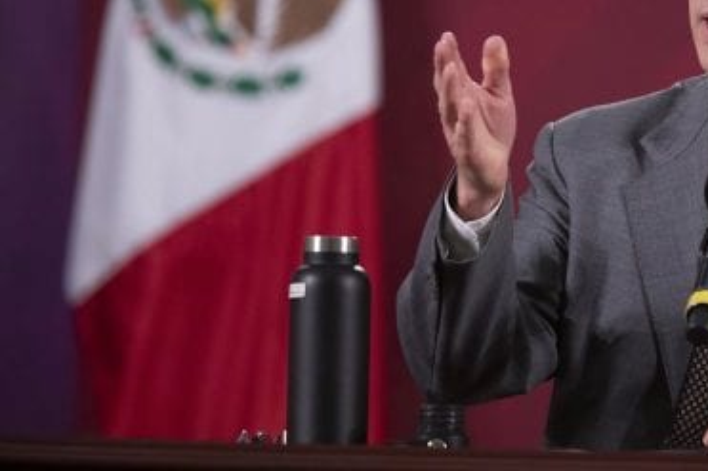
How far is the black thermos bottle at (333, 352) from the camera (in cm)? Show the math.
Edges: (330, 235), (326, 445)
Physical span ~ 19.1 cm
Span in the image = sqrt((330 - 326)**2 + (445 - 235)**2) = 210 px
Focal length ~ 6990 px
Distance from the camera = focal length * physical span / span in the image = 6990 * 19.1 / 210 = 635.8 cm
